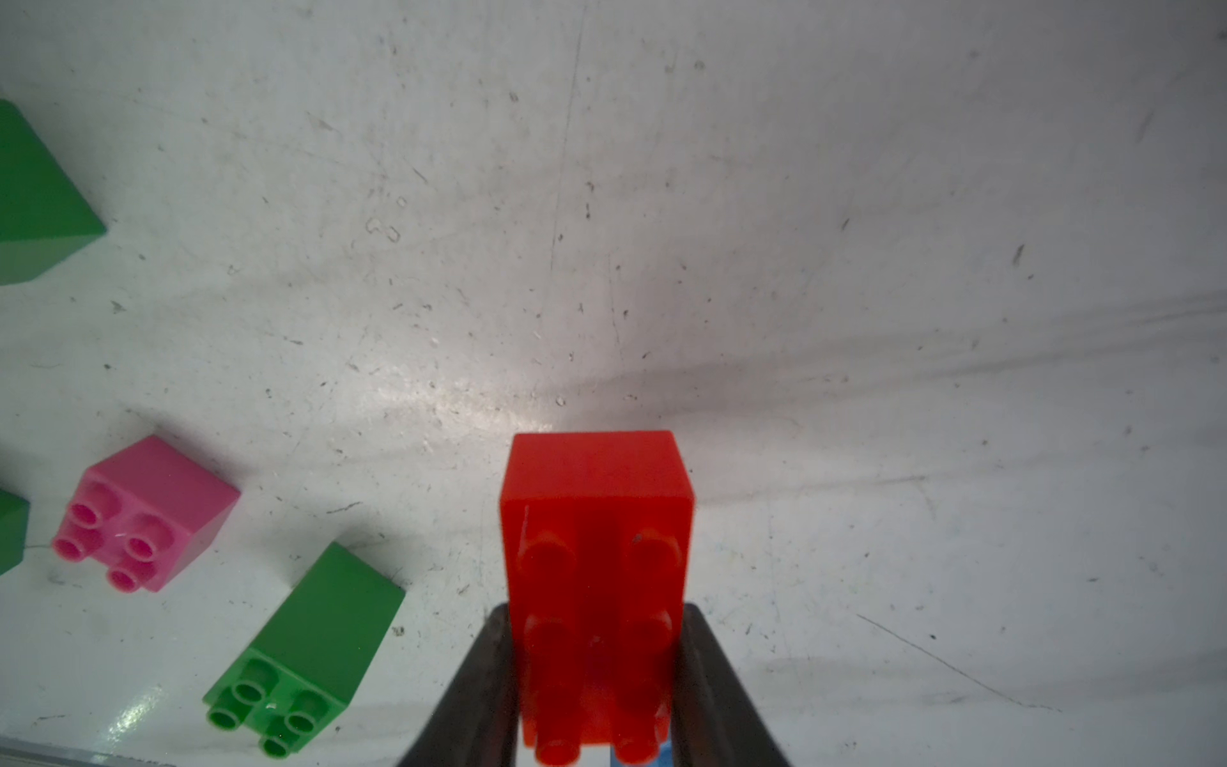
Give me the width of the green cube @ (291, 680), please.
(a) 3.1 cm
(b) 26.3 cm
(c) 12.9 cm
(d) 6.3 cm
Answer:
(a) 3.1 cm
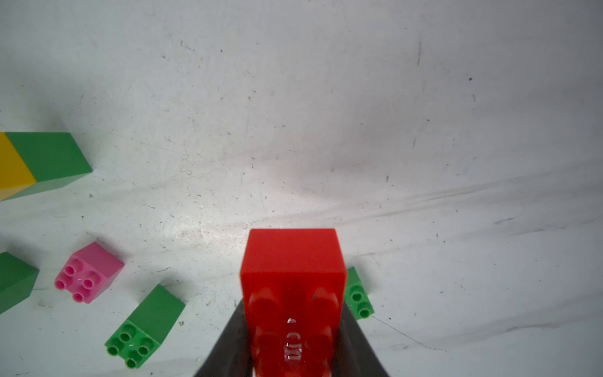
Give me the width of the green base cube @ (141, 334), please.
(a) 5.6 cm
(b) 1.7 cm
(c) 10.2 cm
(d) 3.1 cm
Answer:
(d) 3.1 cm
